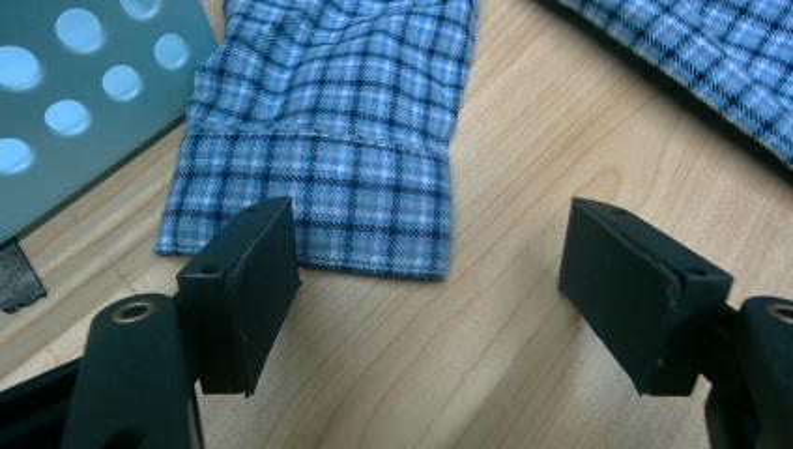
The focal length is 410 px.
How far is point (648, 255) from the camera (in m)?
0.067
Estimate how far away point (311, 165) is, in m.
0.105
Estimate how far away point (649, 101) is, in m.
0.131
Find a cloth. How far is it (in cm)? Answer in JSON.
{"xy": [322, 107], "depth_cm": 11.5}
